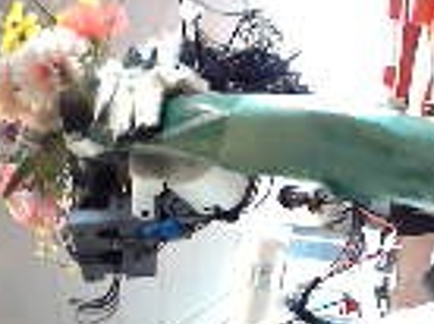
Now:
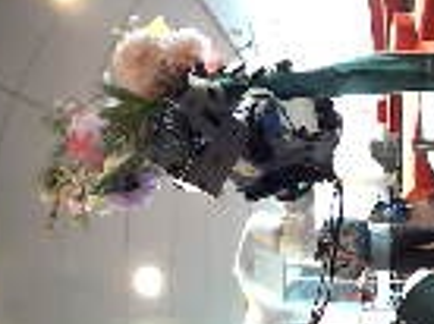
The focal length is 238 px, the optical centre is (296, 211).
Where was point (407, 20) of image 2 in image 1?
out of view
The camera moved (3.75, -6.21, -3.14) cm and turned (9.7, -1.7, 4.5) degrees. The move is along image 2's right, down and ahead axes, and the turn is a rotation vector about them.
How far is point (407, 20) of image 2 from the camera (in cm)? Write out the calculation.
In image 1: out of view, so can't triangulate
Depth by eye ≈ 168.7 cm
